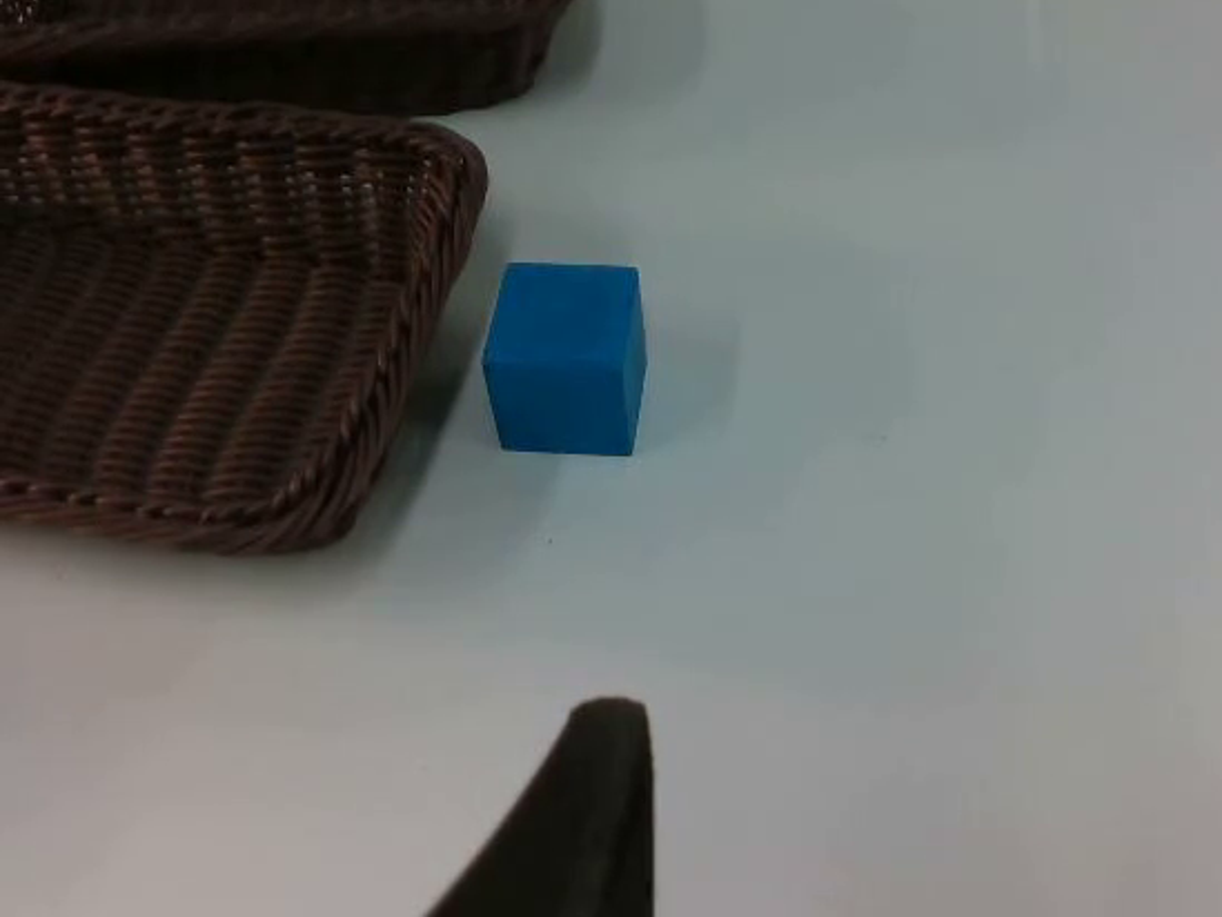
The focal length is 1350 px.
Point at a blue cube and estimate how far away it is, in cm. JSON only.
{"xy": [566, 355], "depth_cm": 46.1}
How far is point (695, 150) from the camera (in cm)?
60.3
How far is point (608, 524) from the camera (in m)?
0.476
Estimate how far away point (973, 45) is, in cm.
64.2
